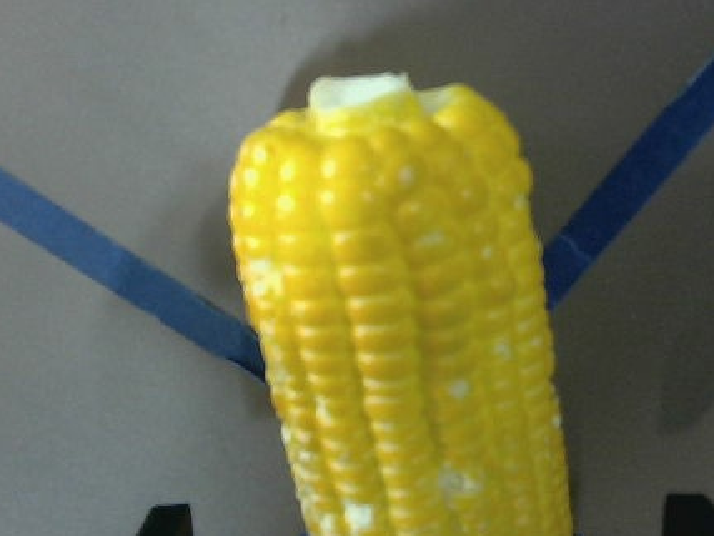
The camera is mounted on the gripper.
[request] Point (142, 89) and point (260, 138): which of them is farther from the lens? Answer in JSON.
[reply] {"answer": "point (142, 89)"}
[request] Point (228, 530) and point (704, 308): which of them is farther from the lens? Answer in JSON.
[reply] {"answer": "point (228, 530)"}
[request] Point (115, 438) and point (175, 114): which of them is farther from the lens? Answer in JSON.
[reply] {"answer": "point (115, 438)"}
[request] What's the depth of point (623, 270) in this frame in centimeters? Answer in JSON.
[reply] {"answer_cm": 15.6}
